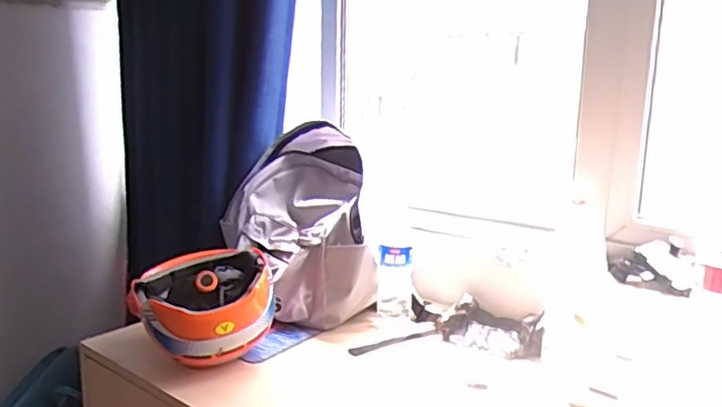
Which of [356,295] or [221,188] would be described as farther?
[221,188]

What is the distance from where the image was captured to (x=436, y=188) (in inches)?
47.32

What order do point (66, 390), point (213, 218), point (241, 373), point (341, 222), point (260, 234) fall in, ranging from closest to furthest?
1. point (241, 373)
2. point (341, 222)
3. point (260, 234)
4. point (213, 218)
5. point (66, 390)

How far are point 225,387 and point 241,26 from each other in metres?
0.793

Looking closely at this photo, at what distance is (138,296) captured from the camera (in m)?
0.992

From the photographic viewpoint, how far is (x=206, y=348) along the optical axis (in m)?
0.930

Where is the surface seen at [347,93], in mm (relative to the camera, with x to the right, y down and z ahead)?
(-34, -277, 1555)

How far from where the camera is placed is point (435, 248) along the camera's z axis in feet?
3.888

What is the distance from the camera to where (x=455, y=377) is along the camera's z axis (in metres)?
1.109

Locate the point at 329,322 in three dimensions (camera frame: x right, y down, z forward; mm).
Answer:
(-58, 219, 1141)

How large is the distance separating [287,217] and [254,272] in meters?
0.327

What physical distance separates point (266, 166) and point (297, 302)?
1.148 feet

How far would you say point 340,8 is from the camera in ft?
5.029

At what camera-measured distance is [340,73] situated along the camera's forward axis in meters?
1.556

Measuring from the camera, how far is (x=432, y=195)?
3.899ft

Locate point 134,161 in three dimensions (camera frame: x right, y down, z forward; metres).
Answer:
(-0.669, -0.123, 1.830)

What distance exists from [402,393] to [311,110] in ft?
2.662

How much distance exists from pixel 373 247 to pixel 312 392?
10.98 inches

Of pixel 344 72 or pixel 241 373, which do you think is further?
pixel 344 72

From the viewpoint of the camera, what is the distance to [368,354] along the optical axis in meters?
1.077

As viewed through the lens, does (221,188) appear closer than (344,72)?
Yes

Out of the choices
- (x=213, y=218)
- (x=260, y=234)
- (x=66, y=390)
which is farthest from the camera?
(x=66, y=390)

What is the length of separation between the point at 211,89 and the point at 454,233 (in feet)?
2.017
